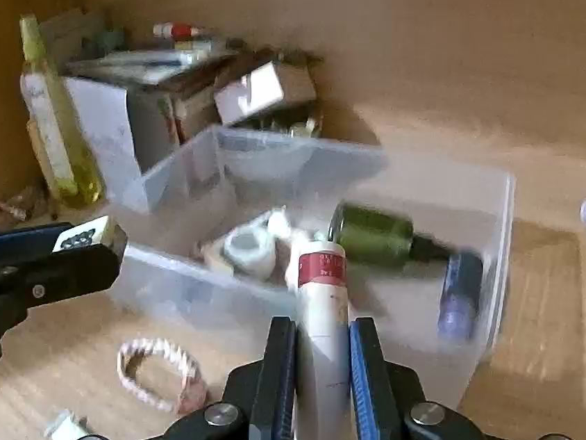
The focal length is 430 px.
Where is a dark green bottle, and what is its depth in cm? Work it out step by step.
Position in the image: (373, 237)
Edges: (384, 267), (397, 215)
Size in pixels = sqrt((397 - 384)^2 + (267 - 215)^2) = 54 px
Physical size ≈ 3.7 cm
Distance = focal length * physical size / size in pixels = 430 * 3.7 / 54 = 29.5 cm
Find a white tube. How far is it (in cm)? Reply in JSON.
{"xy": [323, 287], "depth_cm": 12.4}
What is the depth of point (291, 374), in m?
0.094
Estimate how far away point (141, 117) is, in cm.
35.3
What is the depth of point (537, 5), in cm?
28.4
